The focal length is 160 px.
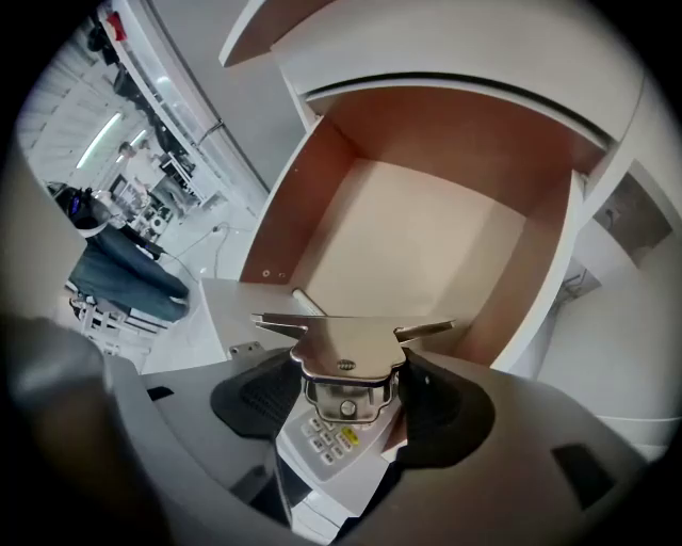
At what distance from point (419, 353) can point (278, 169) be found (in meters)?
0.660

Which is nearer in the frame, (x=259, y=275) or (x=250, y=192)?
(x=259, y=275)

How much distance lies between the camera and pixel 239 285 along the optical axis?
21.0 centimetres

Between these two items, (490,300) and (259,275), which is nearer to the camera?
(490,300)

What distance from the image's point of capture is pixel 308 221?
25.2 centimetres

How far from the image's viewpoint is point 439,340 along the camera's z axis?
163 mm

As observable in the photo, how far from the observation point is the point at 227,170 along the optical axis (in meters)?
0.425

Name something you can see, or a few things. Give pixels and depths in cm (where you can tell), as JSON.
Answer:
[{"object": "open drawer", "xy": [426, 256], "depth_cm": 18.3}, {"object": "clipboard", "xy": [346, 339], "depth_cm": 8.9}, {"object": "keypad", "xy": [323, 435]}]

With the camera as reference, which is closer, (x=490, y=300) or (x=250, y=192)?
(x=490, y=300)

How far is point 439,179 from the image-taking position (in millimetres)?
178

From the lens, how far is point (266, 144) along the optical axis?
0.417m

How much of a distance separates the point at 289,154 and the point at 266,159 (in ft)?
0.296

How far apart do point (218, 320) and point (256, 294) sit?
0.078 metres

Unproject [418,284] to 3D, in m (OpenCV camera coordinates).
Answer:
(0.083, 0.015, 0.186)

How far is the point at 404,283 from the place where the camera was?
0.636ft

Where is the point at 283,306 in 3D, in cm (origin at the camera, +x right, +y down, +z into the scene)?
(-9.7, 5.2, 22.9)

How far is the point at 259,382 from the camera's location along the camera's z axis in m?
0.056

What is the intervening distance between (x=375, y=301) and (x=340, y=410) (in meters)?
0.150
